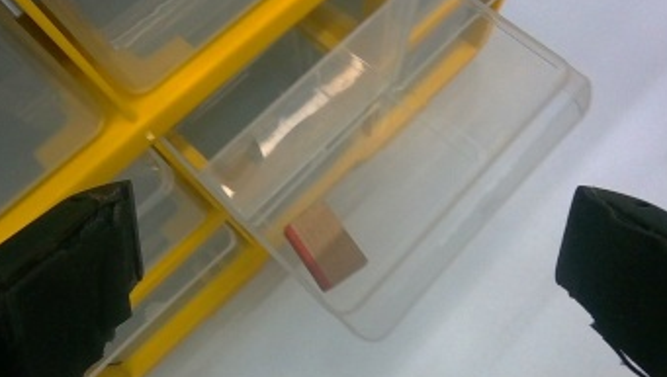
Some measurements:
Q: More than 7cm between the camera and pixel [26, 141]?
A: yes
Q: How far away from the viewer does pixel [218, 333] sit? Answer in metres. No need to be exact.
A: The depth of pixel [218, 333] is 0.31m.
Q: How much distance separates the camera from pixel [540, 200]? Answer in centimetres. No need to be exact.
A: From where the picture was taken, pixel [540, 200] is about 34cm away.
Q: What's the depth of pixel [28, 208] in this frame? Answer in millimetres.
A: Along the camera's viewing axis, pixel [28, 208] is 118mm out.
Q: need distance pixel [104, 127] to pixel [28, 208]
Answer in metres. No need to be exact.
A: A string stretched from pixel [104, 127] to pixel [28, 208] would measure 0.03m.
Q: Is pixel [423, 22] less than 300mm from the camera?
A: yes
